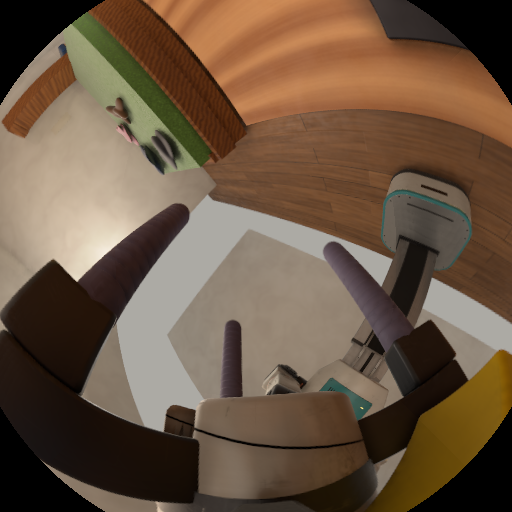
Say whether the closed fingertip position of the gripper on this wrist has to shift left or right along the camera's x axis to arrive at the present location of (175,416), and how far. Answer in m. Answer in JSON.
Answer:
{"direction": "left", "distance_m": 0.020}

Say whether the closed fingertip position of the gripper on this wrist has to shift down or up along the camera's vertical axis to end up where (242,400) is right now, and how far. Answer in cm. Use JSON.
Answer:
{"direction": "down", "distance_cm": 2.3}

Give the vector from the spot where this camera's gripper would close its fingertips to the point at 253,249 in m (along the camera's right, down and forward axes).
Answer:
(-0.040, -0.128, 3.133)

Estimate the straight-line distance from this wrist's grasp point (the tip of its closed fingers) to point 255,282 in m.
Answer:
2.753

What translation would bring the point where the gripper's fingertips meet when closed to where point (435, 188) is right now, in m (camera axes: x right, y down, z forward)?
(0.798, -0.307, 0.321)

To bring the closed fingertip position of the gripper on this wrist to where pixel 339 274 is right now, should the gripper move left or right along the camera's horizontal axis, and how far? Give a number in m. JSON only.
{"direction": "right", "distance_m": 0.058}

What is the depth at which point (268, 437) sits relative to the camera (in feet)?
0.074

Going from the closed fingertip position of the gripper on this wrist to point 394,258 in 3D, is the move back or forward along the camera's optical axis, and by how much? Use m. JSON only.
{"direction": "forward", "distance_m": 0.583}

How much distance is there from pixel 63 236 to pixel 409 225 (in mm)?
3342

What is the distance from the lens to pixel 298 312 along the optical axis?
7.409 feet

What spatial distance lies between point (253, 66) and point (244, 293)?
2.860 m

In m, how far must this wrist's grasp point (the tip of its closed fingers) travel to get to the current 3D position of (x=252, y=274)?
2.853

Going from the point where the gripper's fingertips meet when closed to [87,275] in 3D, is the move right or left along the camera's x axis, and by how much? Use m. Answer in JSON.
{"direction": "left", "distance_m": 0.041}

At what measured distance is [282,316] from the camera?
2337 mm

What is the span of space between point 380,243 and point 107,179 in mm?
3090

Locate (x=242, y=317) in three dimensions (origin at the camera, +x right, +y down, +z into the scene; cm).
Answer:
(-20.7, 94.1, 262.5)

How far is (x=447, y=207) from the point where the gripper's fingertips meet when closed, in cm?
85.3

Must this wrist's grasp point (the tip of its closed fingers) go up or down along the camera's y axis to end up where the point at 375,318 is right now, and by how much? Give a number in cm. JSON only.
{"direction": "down", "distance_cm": 2.0}

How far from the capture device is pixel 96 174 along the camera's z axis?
1.430m

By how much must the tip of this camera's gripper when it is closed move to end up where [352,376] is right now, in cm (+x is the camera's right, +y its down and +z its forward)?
(31.9, 38.3, 29.0)
